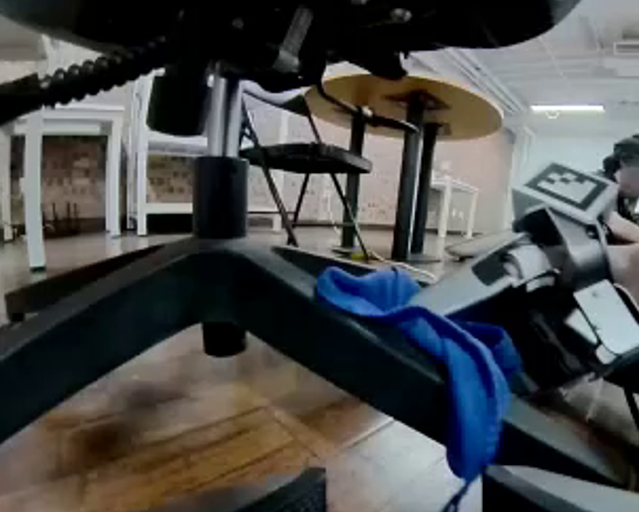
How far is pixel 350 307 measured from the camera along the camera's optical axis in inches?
7.77

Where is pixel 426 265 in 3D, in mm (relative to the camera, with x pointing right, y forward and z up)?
(458, 1333, -34)

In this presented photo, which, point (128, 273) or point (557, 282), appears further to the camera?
point (128, 273)

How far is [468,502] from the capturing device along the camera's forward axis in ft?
0.578

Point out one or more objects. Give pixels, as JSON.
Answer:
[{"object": "cloth", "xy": [445, 348]}]

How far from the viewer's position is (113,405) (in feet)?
1.001

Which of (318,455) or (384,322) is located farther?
(318,455)

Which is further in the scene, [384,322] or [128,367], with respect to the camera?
[128,367]

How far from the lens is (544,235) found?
186 mm

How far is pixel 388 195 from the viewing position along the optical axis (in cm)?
382.6

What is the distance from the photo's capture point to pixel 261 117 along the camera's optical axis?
2739mm

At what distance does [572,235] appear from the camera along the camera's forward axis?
0.536ft

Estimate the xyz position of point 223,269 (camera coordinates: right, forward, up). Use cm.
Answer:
(-7.7, 26.2, -1.0)

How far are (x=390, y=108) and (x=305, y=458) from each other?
159.2 centimetres

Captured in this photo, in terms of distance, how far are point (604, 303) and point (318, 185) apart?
319.8cm

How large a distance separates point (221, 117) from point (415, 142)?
4.054 ft

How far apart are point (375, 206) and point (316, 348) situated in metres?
3.677

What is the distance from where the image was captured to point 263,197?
9.601ft
